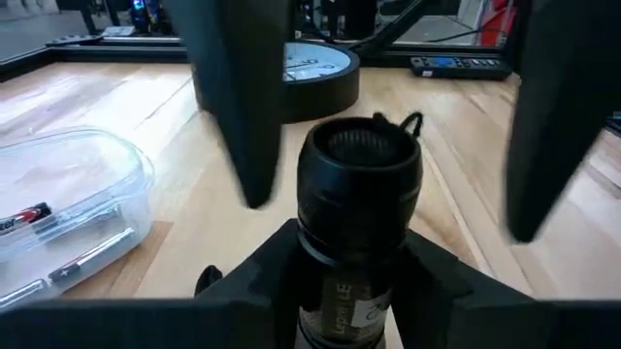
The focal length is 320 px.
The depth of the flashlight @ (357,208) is 0.068 m.
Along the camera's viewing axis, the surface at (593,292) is 0.165 m out.
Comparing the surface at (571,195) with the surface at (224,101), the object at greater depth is the surface at (571,195).
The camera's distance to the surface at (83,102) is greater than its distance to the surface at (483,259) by 0.175 m.
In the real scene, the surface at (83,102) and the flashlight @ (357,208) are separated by 0.407 m, point to point.
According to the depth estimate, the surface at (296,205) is 0.216 m from the camera.
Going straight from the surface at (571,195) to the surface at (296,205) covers 0.206 m.
